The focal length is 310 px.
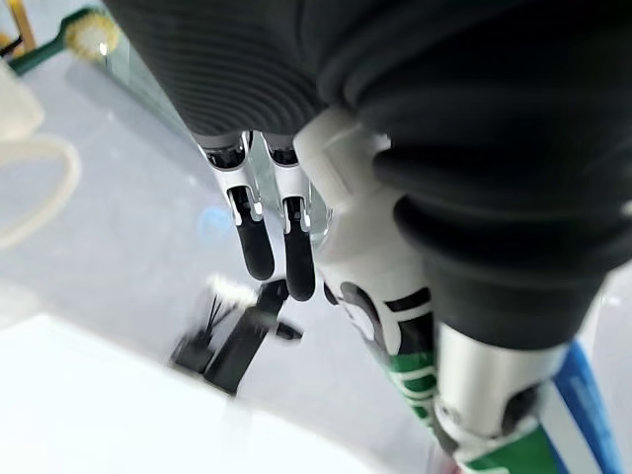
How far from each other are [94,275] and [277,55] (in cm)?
45.5

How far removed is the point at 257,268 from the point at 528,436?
0.410 feet

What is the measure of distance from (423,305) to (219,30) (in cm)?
7.4

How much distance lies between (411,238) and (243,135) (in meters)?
0.09

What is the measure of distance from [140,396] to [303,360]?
285 millimetres

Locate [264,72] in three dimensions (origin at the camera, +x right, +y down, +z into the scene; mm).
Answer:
(-14, -43, 72)

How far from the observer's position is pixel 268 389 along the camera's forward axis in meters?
0.53

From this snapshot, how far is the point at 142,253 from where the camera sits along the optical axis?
439mm

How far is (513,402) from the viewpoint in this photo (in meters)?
0.07

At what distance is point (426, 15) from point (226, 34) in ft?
0.14

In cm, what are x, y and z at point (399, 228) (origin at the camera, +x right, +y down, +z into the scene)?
(1.6, -0.6, 6.6)

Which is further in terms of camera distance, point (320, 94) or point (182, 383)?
point (182, 383)

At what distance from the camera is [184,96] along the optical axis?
8.4 cm

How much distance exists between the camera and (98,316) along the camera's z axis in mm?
406

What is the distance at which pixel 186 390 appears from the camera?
0.38m

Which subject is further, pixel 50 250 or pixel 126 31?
pixel 50 250

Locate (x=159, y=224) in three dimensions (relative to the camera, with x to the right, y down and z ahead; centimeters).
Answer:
(-24.1, -4.8, 45.3)

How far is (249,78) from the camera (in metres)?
0.07

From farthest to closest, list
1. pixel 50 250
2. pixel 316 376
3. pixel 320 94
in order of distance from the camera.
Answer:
pixel 316 376, pixel 50 250, pixel 320 94

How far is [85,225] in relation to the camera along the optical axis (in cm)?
40.5

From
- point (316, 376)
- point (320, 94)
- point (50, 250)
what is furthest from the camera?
point (316, 376)

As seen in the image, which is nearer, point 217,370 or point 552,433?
point 552,433

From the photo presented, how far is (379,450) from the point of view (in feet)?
2.13
